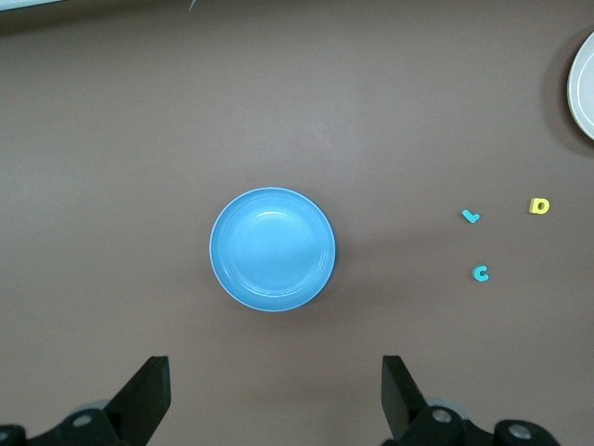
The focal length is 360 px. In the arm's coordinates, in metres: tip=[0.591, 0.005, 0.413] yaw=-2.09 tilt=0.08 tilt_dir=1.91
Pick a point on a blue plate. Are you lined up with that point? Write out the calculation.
Blue plate: pixel (273, 248)
Spot straight below the gripper: (307, 227)
Error right in the picture ≈ -0.057 m
Error up in the picture ≈ -0.034 m
Picture right, in the arm's axes = (cos(yaw), sin(yaw)) = (cos(-2.09), sin(-2.09)) = (-0.496, -0.868)
Picture up, in the arm's axes = (-sin(yaw), cos(yaw)) = (0.868, -0.496)
Move = error right × picture right + error up × picture up = -0.057 × (-0.496, -0.868) + (-0.034) × (0.868, -0.496) = (-0.001, 0.066) m
Target = tip + move = (0.591, 0.005) + (-0.001, 0.066) = (0.590, 0.071) m
Length of the move = √((-0.001)² + 0.066²) = 0.066 m
Lined up (within 0.02 m)? 0.066 ≥ 0.02, so no
